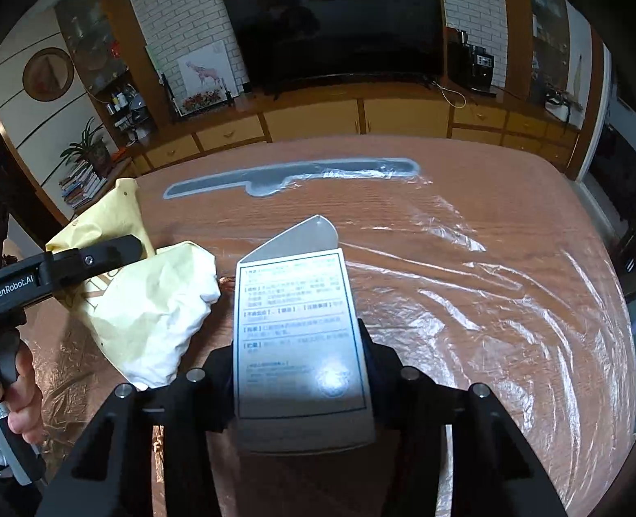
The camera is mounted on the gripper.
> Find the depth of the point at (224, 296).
It's about 15.2 cm away.
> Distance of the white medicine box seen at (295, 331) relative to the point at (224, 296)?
Roughly 8.8 cm.
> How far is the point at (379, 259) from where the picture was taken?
Roughly 15.0 cm from the viewpoint.
